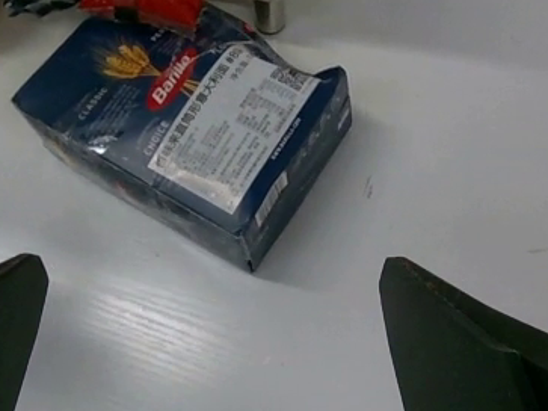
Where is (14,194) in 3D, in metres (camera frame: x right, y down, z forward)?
(-0.205, -0.009, 0.454)

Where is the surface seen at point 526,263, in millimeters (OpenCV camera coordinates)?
(170, 39, 414)

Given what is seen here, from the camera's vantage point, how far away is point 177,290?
42.1 centimetres

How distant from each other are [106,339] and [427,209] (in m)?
0.246

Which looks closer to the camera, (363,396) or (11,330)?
(11,330)

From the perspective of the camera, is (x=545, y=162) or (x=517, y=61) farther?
(x=517, y=61)

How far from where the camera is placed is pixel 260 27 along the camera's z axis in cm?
48.8

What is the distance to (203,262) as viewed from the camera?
428mm

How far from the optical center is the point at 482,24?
1.579 feet

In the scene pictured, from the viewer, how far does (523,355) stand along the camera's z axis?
86mm

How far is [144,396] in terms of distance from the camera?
1.306 ft

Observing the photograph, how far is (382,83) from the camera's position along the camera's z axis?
0.468 m

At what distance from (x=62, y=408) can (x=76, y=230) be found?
0.419 feet

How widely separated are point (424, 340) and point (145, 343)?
0.323 metres

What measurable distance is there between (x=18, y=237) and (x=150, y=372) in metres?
0.147

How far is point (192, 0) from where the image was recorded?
15.51 inches

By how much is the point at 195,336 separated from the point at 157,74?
0.180m

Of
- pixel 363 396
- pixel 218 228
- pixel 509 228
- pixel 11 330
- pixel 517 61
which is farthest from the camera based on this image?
pixel 517 61

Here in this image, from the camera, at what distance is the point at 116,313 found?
41.8 centimetres

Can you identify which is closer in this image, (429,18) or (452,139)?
(452,139)

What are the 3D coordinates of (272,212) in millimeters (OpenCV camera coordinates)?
(-2, 4, 383)

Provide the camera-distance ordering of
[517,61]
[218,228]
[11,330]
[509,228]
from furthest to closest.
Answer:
[517,61] > [509,228] > [218,228] > [11,330]

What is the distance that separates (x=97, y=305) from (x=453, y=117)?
0.980 ft
